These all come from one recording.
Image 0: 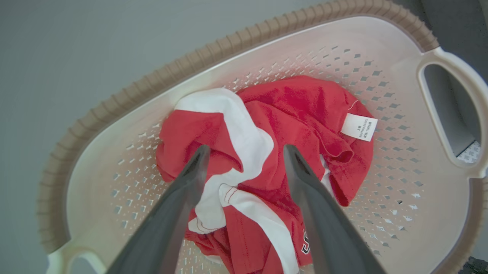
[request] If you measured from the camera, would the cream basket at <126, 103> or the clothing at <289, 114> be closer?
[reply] cream basket
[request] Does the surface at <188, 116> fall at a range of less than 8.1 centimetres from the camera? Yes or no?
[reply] No
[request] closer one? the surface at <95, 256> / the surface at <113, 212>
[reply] surface at <95, 256>
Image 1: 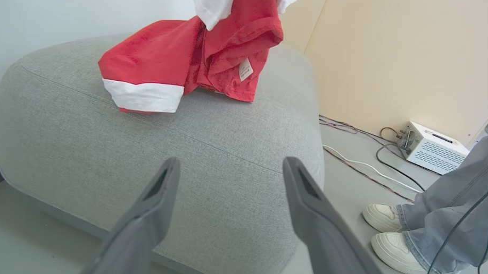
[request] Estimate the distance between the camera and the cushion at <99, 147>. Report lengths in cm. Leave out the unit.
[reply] 37.2
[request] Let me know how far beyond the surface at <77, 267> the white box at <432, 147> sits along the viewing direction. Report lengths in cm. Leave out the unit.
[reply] 95.1
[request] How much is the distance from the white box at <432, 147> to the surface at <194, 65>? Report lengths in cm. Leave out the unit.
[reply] 147.1
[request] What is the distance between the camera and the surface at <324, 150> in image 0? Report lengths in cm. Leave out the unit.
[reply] 18.6
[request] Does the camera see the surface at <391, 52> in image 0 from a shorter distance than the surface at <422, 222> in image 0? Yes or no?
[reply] Yes
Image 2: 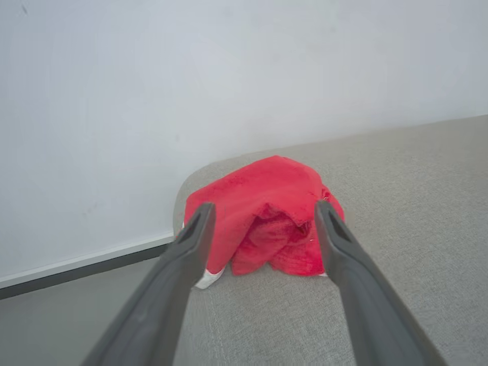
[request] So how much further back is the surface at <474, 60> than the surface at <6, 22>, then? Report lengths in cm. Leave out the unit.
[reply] 19.5
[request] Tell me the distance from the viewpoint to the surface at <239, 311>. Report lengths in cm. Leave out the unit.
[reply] 25.9
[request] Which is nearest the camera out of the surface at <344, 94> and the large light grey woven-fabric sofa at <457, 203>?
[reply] large light grey woven-fabric sofa at <457, 203>
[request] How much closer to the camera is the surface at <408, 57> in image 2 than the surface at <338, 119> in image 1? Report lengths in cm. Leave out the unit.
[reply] 104.8
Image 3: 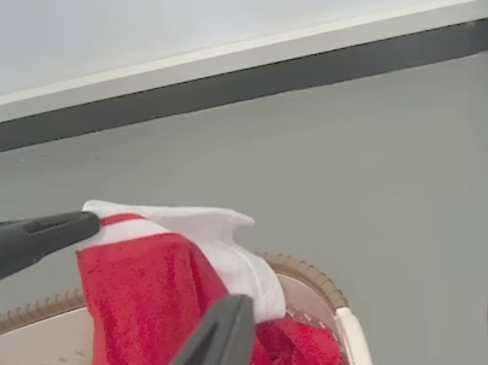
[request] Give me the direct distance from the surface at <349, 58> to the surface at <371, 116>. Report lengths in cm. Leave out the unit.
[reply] 7.0
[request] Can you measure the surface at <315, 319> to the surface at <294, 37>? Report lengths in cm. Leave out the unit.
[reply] 36.3
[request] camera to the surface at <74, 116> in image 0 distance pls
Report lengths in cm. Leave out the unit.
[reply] 22.0
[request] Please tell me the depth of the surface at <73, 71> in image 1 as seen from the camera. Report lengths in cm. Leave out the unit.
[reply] 39.6
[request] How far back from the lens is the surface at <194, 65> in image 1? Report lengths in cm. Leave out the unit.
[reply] 39.0
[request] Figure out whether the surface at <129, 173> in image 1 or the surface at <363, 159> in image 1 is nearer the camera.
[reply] surface at <129, 173> in image 1
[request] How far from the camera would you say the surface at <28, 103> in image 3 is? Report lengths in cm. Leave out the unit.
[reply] 74.9
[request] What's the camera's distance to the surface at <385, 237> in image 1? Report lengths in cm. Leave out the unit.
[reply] 76.3
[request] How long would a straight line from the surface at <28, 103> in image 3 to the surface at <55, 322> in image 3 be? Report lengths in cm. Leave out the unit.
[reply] 37.4
